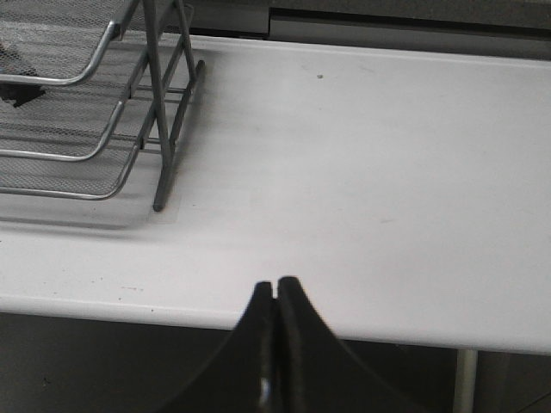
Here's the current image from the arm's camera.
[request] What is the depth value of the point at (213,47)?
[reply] 64.9 centimetres
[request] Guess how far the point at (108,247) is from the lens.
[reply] 41.2 centimetres
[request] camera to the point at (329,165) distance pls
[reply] 50.0 centimetres
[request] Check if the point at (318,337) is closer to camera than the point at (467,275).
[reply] Yes
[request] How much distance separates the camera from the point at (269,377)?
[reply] 7.1 centimetres
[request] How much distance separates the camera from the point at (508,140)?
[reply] 54.4 centimetres
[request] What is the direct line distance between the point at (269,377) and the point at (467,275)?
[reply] 39.1 centimetres
